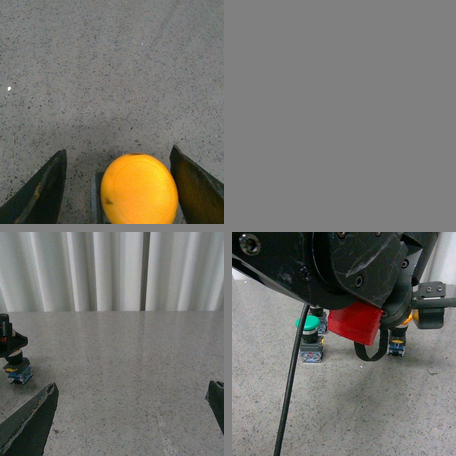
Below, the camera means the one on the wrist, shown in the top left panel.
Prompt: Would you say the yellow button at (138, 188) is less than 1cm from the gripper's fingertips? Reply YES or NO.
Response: NO

